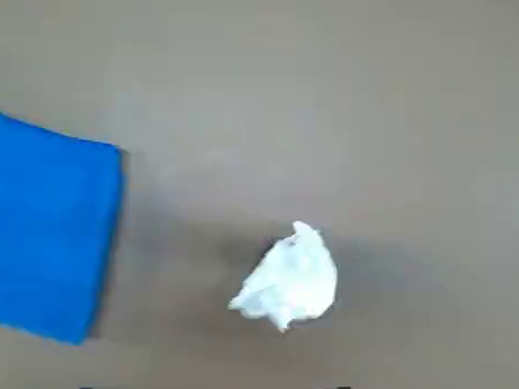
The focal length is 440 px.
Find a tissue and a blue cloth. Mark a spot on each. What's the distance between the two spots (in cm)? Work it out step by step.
Tissue: pixel (289, 281), depth ≈ 39.6 cm
Blue cloth: pixel (3, 214), depth ≈ 37.8 cm
Difference across the image ≈ 25.6 cm
Depth difference = 39.6 - 37.8 = 1.8 cm
Total distance = √(difference across the image² + depth difference²) = √(25.6² + 1.8²) = 25.7 cm
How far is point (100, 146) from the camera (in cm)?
38.6
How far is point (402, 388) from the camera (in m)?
0.448
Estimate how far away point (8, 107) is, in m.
0.396
